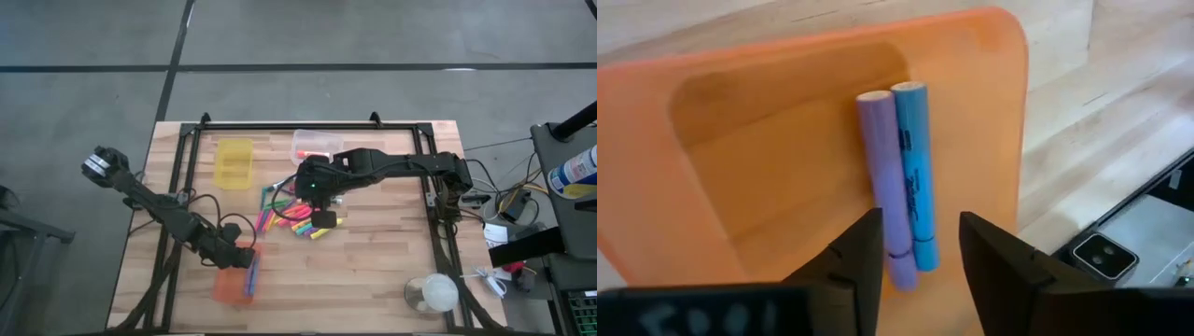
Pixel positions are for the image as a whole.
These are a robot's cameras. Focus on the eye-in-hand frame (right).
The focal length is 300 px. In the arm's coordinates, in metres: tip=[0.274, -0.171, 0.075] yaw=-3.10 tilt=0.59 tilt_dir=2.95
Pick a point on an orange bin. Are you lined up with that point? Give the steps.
Orange bin: at (784, 121)
Spot straight below the gripper: (850, 160)
Gap right in the picture ≈ -0.028 m
Gap up in the picture ≈ 0.026 m
Picture right, in the arm's axes = (cos(yaw), sin(yaw)) = (cos(-3.10), sin(-3.10)) = (-0.999, -0.042)
Picture up, in the arm's axes = (-sin(yaw), cos(yaw)) = (0.042, -0.999)
Move = gap right × picture right + gap up × picture up = -0.028 × (-0.999, -0.042) + 0.026 × (0.042, -0.999) = (0.029, -0.025) m
Goal = tip + move = (0.274, -0.171) + (0.029, -0.025) = (0.303, -0.196) m
Length of the move = √(0.029² + (-0.025)²) = 0.038 m
Lined up (within 0.02 m)? 0.038 ≥ 0.02, so no
